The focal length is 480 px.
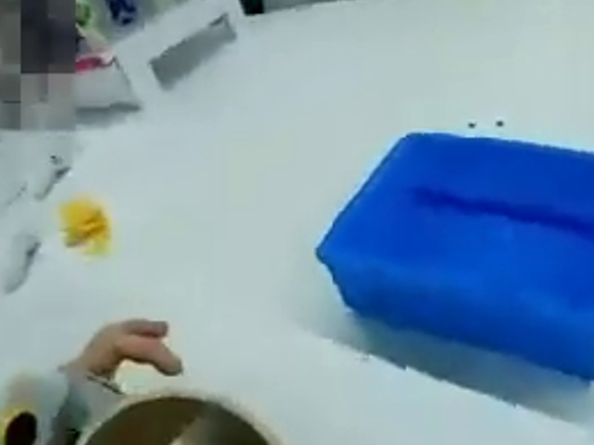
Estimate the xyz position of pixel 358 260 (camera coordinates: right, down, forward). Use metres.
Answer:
(0.044, 0.027, 0.343)

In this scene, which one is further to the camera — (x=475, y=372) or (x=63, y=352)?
(x=63, y=352)

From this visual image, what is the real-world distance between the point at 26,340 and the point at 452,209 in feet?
1.81

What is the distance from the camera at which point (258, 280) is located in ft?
1.58

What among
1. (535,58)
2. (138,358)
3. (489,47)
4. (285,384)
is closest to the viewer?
(138,358)

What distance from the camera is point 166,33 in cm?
109.4

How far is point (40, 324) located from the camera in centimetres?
58.0

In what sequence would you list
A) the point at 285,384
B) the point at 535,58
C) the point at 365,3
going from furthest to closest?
1. the point at 365,3
2. the point at 535,58
3. the point at 285,384

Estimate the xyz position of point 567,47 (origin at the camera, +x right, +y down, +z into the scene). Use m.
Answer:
(0.424, -0.291, 0.647)

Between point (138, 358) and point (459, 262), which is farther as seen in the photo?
point (459, 262)

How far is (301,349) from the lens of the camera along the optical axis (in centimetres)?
39.8

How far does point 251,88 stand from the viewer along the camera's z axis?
91.8 cm

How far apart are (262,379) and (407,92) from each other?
0.47 m

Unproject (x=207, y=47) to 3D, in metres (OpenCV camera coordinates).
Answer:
(-0.254, -0.516, 1.331)

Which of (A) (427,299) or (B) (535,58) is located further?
(B) (535,58)

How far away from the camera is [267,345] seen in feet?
1.36

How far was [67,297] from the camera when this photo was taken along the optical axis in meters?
0.60

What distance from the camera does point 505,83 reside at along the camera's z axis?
2.009 ft

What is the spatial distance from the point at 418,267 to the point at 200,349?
23.0 centimetres

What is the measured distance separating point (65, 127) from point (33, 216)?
0.55 m

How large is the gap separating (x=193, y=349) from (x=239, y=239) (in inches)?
5.88

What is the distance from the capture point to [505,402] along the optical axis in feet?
0.97

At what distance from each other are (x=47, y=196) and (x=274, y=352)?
76.2 cm
